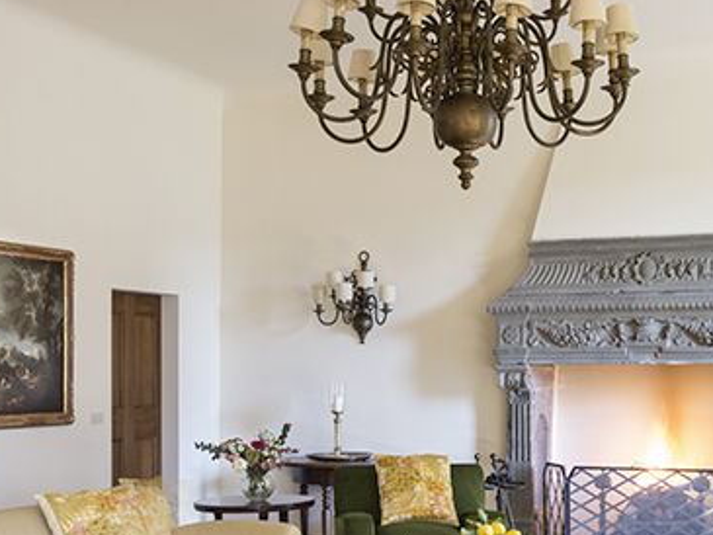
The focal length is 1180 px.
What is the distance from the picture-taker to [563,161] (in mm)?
8096

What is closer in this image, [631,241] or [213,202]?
[631,241]

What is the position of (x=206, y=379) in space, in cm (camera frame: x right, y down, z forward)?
(-112, 86, 913)

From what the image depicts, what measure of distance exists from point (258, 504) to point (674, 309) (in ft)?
9.59

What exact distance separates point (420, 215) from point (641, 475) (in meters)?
2.50

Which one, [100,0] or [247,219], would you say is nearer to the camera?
[100,0]

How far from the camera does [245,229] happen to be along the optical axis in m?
9.33

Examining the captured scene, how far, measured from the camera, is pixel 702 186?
7588 millimetres

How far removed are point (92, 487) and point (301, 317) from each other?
2.04 meters

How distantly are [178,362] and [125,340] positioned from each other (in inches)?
16.5

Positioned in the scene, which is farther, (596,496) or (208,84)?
(208,84)

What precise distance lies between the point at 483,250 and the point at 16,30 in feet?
10.8

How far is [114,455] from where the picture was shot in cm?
844

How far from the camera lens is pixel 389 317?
8.71 meters

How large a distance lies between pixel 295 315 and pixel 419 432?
1.34 m

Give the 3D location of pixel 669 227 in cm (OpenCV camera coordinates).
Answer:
(205, -27, 763)

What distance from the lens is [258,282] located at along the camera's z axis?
9.23 metres

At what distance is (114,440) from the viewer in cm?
844

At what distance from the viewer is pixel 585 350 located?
25.4 feet

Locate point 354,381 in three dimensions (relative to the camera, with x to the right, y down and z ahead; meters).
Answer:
(-0.01, 0.85, 8.76)

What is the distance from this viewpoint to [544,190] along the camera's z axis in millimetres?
8227
